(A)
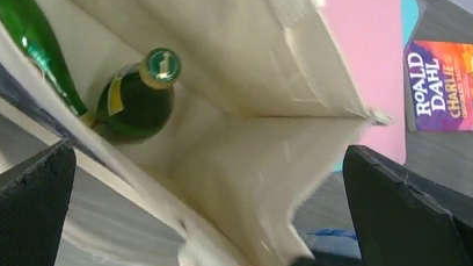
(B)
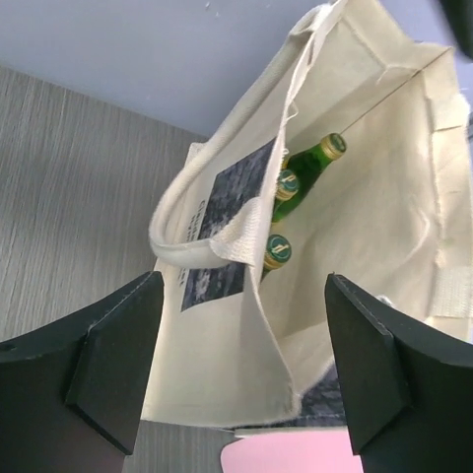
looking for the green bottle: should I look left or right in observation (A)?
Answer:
left
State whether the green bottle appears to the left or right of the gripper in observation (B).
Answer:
right
